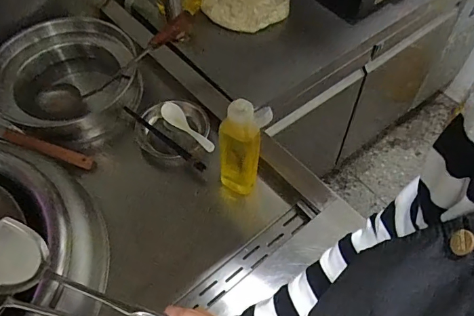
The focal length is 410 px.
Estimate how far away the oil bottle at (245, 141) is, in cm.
73.6
